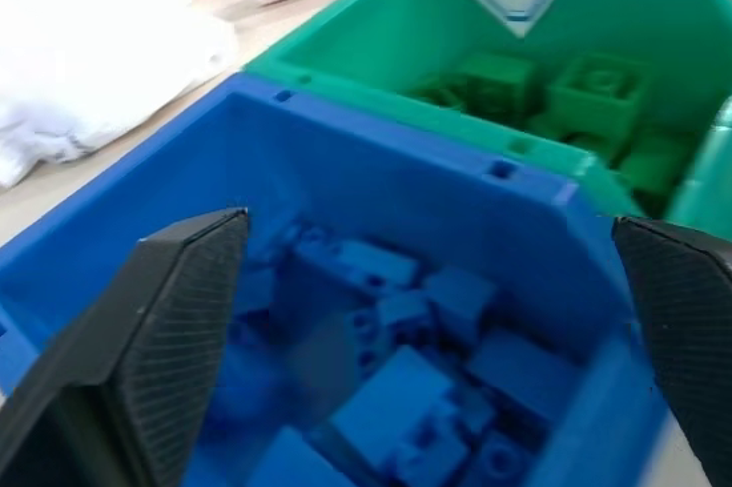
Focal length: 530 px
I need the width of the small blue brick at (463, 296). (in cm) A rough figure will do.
2 cm
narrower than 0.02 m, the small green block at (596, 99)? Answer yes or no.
no
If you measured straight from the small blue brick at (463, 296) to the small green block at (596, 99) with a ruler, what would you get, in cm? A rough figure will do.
10 cm
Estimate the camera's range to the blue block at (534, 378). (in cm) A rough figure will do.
16 cm
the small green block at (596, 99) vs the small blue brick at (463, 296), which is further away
the small green block
